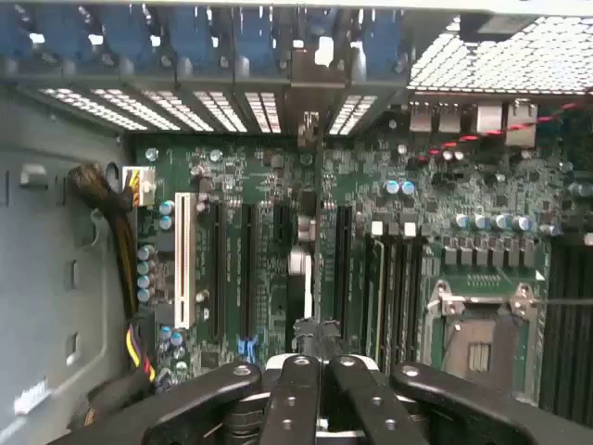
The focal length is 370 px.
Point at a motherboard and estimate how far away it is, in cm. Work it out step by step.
Position in the image: (402, 238)
Edge pixels: (138, 241), (551, 255)
Size in pixels = √((551 - 138)² + (255 - 241)²) = 413 px
Actual size ≈ 27.5 cm
Distance = focal length × actual size / size in pixels = 370 × 27.5 / 413 = 24.6 cm
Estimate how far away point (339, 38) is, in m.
0.12
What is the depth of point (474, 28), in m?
0.10
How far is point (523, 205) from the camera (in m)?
0.24
